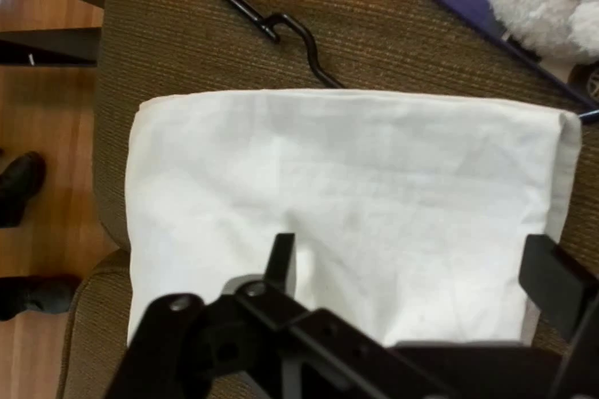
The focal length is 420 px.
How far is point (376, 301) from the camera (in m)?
0.277
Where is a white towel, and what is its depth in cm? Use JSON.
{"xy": [409, 181], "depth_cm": 24.3}
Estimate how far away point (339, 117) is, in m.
0.242
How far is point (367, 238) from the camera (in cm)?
26.8
